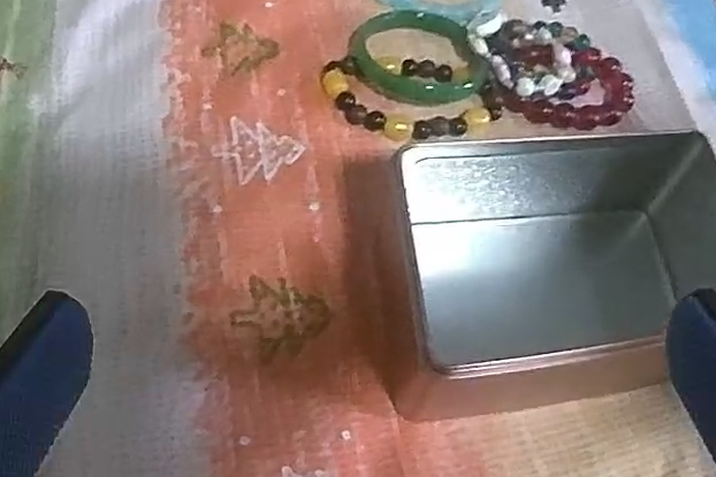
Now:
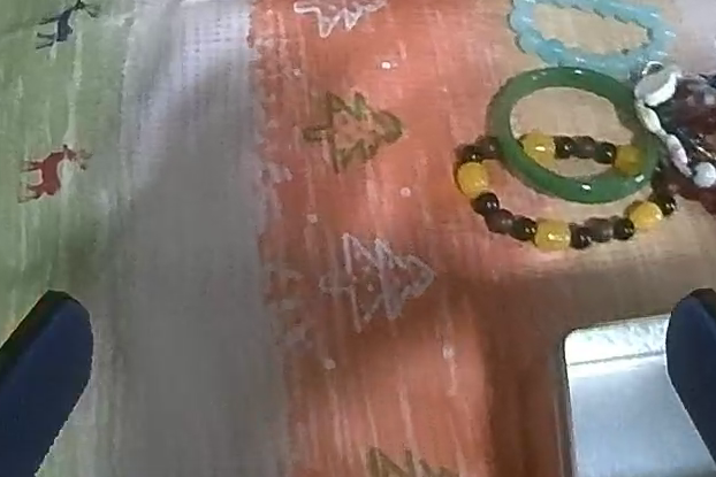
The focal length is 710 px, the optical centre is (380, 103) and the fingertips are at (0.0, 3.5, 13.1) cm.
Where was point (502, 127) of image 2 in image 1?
[360, 51]
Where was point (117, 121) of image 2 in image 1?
[49, 42]
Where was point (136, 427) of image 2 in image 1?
[55, 267]
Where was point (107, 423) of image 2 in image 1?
[30, 265]
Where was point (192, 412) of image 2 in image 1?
[104, 250]
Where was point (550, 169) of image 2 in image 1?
[399, 79]
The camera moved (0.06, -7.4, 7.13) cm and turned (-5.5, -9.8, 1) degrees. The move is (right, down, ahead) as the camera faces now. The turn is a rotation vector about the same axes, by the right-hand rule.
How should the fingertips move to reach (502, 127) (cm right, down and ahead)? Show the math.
Match in image 1: (360, 51)
Lens distortion: small
Without the rotation = (360, 51) rotated by (5.5, 9.8, -1) degrees = (481, -20)
Disparity in y = -20 - 127 = -147 px
Pixels from centre = -20 - 103 = -123 px
Depth = (focal length * move down - pixels from centre * move ahead) / disparity = (710 * (-7.4) - (-123) * 7.13) / (-147) = (-5254 - (-876.99)) / (-147) = -4377.01 / (-147) = 29.8 cm
Right of the camera = (x - centre x) * depth / focal length = (502 - 380) * 29.8 / 710 = 5.1 cm
Down from the camera = (y - centre y) * depth / focal length = (127 - 103) * 29.8 / 710 = 1.0 cm
Offset = (right, down, depth) - fingertips = (5.1, 1.0, 29.8) - (0.0, 3.5, 13.1) = (5.1, -2.5, 16.7) cm
If I closed now, would that point be between the fingertips? no
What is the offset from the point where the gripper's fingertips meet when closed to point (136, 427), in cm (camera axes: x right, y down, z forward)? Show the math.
Match in image 1: (55, 267)
Lens distortion: too large to triangulate
Estimated depth ~ 22.8 cm
Right of the camera ~ -8.9 cm
Down from the camera ~ 11.8 cm
Offset = (right, down, depth) - fingertips = (-8.9, 11.8, 22.8) - (0.0, 3.5, 13.1) = (-8.9, 8.3, 9.7) cm
If I closed now, would that point be between the fingertips? no
